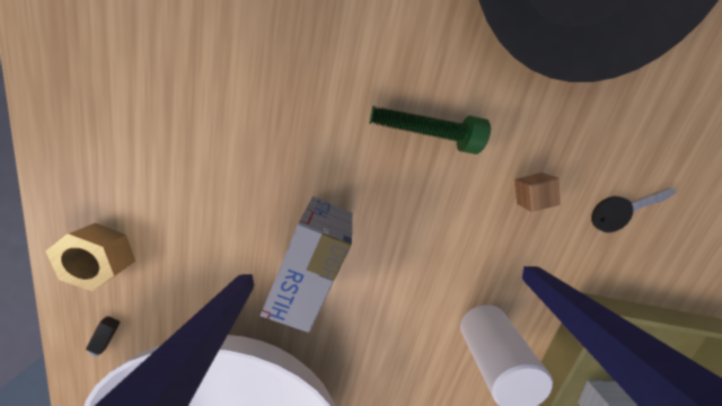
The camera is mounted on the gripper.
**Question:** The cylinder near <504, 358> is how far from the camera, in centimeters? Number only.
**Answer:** 18.2

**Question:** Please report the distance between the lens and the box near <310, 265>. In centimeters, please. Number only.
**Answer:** 15.6

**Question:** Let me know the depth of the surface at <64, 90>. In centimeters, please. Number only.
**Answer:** 17.5

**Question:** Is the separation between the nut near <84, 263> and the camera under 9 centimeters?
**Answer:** no

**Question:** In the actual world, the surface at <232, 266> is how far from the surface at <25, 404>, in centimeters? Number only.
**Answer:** 233.9

